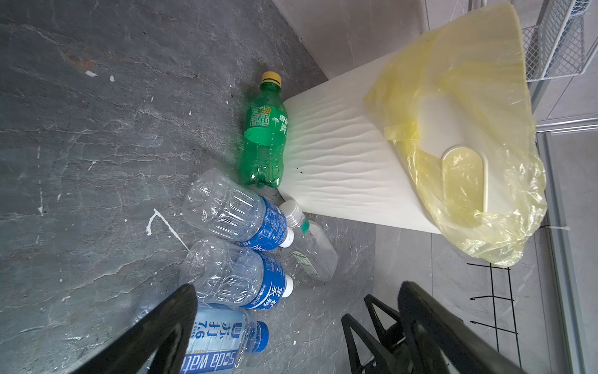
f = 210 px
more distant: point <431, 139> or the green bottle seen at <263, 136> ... The green bottle seen at <263, 136>.
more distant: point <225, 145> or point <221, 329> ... Point <225, 145>.
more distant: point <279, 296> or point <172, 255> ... Point <279, 296>.
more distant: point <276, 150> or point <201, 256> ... Point <276, 150>.
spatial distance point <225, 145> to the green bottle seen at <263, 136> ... 5.7 cm.
